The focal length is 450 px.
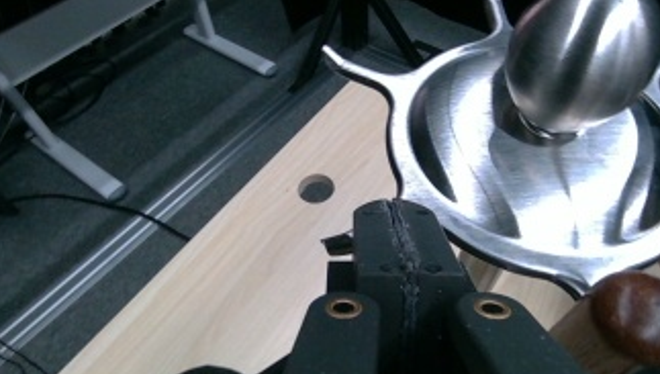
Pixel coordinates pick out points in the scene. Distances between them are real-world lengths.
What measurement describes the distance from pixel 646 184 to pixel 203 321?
465mm

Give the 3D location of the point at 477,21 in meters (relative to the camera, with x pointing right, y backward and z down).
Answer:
(0.527, -1.585, -0.590)

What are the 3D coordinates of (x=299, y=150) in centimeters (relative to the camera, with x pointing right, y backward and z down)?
(-4.4, -65.2, -5.3)

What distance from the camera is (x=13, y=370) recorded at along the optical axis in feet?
3.853

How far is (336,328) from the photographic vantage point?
66 millimetres

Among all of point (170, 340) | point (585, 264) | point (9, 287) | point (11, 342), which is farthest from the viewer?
point (9, 287)

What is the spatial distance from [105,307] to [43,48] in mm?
879

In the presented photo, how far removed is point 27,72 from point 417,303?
5.830ft

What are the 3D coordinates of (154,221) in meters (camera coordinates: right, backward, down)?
(-0.553, -1.424, 0.111)

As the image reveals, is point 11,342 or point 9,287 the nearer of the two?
point 11,342

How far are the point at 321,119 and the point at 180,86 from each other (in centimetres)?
127.8

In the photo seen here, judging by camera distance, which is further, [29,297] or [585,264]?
[29,297]

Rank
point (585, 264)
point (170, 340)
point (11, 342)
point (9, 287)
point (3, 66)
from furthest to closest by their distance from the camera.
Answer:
1. point (3, 66)
2. point (9, 287)
3. point (11, 342)
4. point (170, 340)
5. point (585, 264)

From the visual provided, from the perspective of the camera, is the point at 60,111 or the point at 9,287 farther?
the point at 60,111

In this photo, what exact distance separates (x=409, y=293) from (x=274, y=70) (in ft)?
5.897

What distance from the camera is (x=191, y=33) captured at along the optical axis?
194.9 centimetres

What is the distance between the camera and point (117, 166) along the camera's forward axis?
156.6 centimetres

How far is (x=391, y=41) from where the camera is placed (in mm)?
1918

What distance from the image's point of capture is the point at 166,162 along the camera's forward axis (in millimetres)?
1560

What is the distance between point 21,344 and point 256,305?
1.073m

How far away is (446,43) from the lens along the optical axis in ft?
5.844

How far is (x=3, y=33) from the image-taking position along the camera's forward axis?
1398 mm

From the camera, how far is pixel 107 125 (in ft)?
5.539
